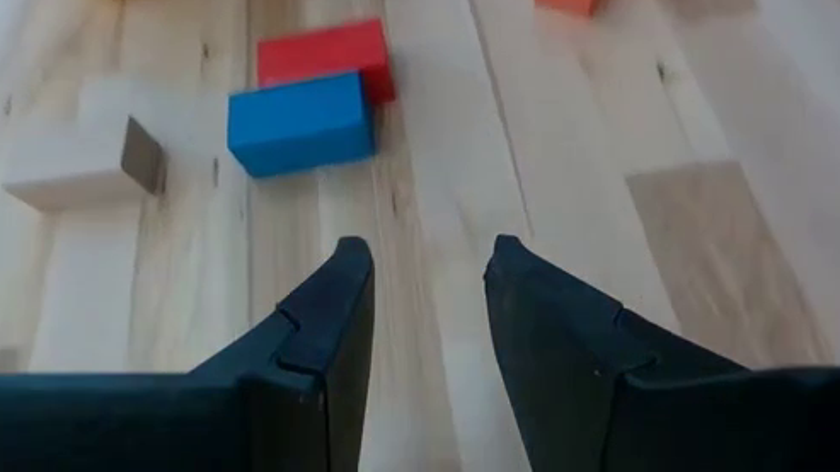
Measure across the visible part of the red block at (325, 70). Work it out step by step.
Actual size ≈ 6.0 cm
Edge pixels: (257, 82), (388, 60)
Size in pixels = √((388 - 257)² + (82 - 60)²) = 133 px
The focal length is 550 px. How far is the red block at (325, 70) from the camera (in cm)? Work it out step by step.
Depth = focal length × actual size / size in pixels = 550 × 6.0 / 133 = 24.8 cm
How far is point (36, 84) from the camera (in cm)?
31.4
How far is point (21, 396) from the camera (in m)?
0.04
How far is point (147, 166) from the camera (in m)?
0.26
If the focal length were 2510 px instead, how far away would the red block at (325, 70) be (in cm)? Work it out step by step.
Depth = focal length × actual size / size in pixels = 2510 × 6.0 / 133 = 113.2 cm
